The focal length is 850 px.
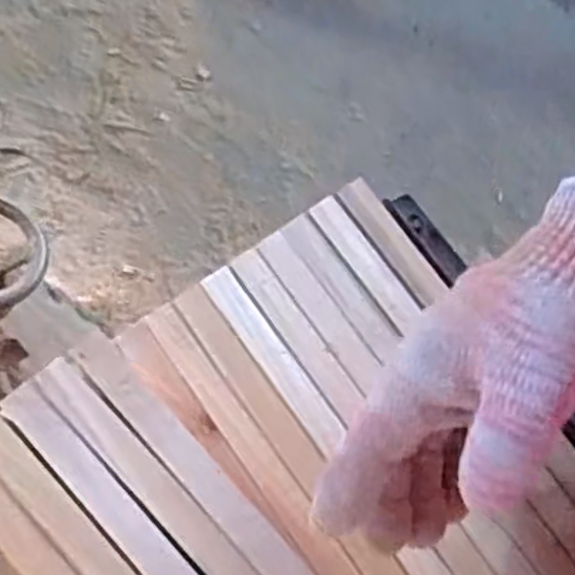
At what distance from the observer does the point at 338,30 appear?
1751 millimetres

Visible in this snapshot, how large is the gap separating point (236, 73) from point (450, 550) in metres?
1.37

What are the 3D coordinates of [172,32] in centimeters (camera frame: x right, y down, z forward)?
(-23.3, -52.0, 174.6)

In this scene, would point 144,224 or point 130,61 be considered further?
point 130,61

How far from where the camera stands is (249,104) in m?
1.66

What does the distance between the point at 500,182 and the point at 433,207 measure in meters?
0.14

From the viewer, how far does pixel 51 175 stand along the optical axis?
1.60m

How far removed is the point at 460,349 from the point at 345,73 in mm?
1467

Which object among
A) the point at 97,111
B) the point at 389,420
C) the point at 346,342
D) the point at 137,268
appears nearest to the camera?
the point at 389,420

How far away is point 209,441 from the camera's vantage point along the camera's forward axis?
0.45 metres

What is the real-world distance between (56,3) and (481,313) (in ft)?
5.39

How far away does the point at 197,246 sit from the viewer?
154.9 cm

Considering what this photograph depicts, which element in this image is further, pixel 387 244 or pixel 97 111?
pixel 97 111

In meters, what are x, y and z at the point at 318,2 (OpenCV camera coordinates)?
(0.064, -0.592, 1.778)

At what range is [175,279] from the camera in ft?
5.00

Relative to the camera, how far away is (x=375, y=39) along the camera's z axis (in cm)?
174.5

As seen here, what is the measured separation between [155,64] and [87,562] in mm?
1464

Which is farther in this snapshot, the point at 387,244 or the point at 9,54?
the point at 9,54

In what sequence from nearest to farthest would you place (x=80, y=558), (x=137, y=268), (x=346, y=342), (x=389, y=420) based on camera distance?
1. (x=389, y=420)
2. (x=80, y=558)
3. (x=346, y=342)
4. (x=137, y=268)

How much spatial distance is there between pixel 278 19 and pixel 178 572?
152.8 cm

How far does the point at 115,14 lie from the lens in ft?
5.83

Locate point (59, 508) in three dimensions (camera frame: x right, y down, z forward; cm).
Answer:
(-10.7, 10.4, 39.5)

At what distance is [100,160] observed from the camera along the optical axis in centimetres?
162.5
